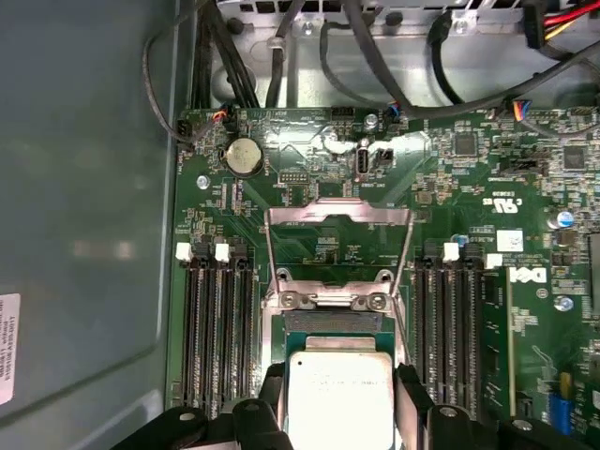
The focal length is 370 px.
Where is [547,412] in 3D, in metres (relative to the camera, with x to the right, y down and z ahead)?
(0.128, 0.093, 0.189)

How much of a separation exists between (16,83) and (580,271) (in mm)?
252

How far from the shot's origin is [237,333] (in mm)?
200

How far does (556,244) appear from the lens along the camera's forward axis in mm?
196

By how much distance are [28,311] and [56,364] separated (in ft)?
0.077

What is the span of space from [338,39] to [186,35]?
92 mm

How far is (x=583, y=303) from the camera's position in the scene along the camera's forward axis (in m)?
0.192

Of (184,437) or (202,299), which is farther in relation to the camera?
(202,299)

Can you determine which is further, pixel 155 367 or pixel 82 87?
pixel 155 367

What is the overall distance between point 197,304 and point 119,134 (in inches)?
3.72

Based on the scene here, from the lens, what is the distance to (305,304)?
195mm

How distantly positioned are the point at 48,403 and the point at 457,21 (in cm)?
27.2

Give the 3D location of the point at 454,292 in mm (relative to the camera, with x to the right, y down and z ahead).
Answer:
(81, 31, 192)

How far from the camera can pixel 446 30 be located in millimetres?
215

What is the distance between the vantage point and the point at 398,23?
0.223 metres

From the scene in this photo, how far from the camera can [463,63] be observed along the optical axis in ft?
0.725

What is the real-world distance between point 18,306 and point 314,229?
5.33 inches

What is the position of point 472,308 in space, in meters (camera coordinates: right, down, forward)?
(0.090, 0.040, 0.191)

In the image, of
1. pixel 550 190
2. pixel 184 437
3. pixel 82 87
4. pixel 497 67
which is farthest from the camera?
pixel 497 67

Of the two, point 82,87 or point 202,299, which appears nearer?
point 82,87

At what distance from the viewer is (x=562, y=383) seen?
0.607ft

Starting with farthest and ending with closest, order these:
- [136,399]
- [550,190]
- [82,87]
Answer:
1. [550,190]
2. [136,399]
3. [82,87]

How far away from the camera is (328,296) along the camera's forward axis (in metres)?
0.193
